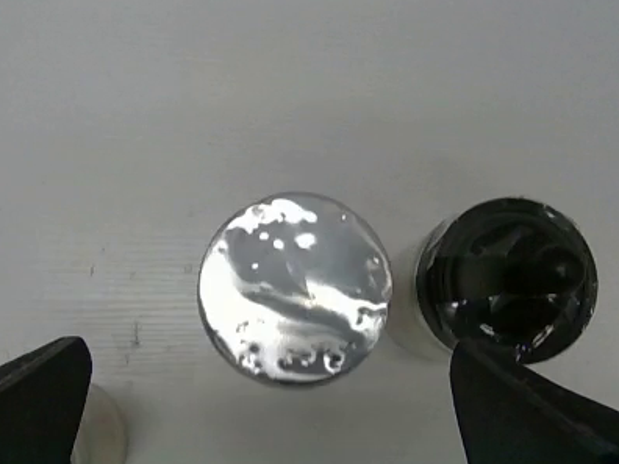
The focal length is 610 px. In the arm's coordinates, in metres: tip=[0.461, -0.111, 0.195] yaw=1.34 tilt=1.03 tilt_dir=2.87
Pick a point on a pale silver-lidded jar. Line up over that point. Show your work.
Pale silver-lidded jar: at (296, 272)
Going straight down, the gripper lands at: (264, 356)
Offset right in the image ≈ 0.009 m
Offset up in the image ≈ 0.025 m
Image right, in the arm's axes = (cos(yaw), sin(yaw)) = (cos(1.34), sin(1.34)) = (0.229, 0.973)
Image up, in the arm's axes = (-sin(yaw), cos(yaw)) = (-0.973, 0.229)
Move = offset right × image right + offset up × image up = 0.009 × (0.229, 0.973) + 0.025 × (-0.973, 0.229) = (-0.022, 0.014) m
Goal = tip + move = (0.461, -0.111) + (-0.022, 0.014) = (0.439, -0.097) m
Distance to move = √((-0.022)² + 0.014²) = 0.026 m
Lined up already (within 0.02 m)? 0.026 ≥ 0.02, so no
